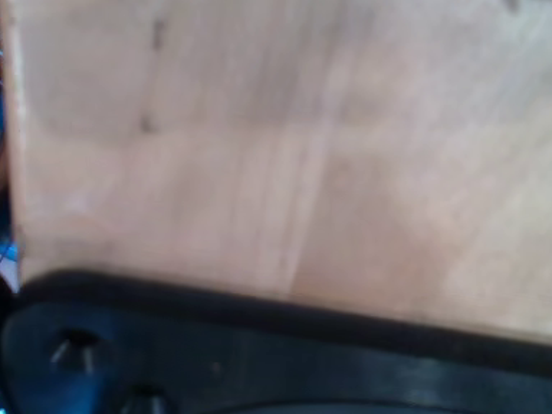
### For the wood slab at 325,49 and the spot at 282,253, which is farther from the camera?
The spot at 282,253 sits farther back.

